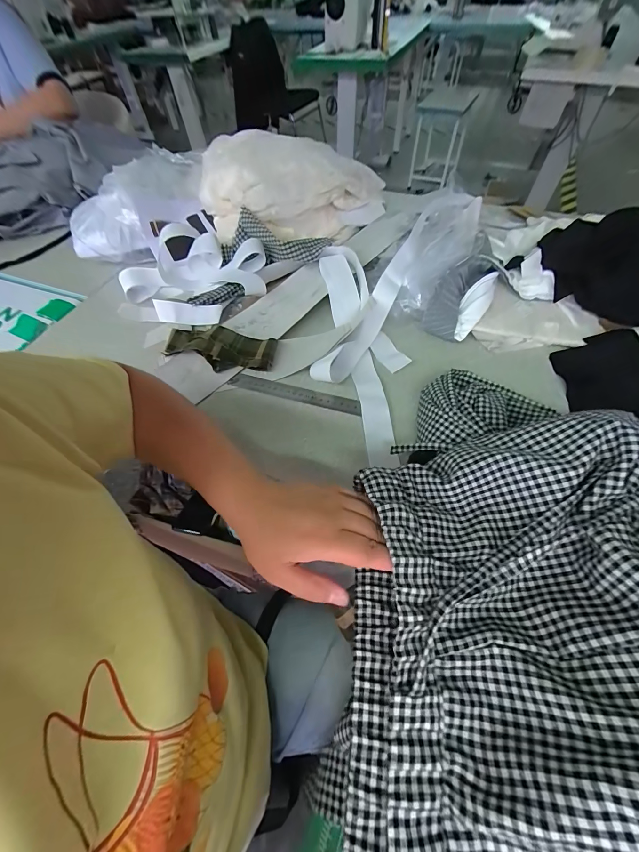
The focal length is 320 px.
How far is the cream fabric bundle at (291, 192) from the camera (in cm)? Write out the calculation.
Endpoints: (199, 186), (384, 184)
Physical span: about 35.8 cm
Apparent span = sqrt((384 - 199)^2 + (186 - 184)^2) = 185 px
Depth = focal length * physical span / apparent span = 320 * 35.8 / 185 = 61.9 cm
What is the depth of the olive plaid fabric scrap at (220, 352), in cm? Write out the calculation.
Endpoints: (169, 336), (273, 362)
Physical span: about 16.5 cm
Apparent span = sqrt((273 - 169)^2 + (362 - 336)^2) = 107 px
Depth = focal length * physical span / apparent span = 320 * 16.5 / 107 = 49.3 cm
